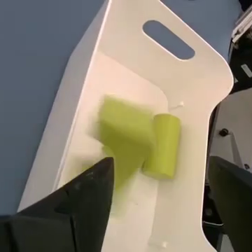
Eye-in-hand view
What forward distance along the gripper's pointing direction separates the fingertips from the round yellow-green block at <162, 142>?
About 9.8 cm

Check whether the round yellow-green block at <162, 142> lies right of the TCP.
Yes

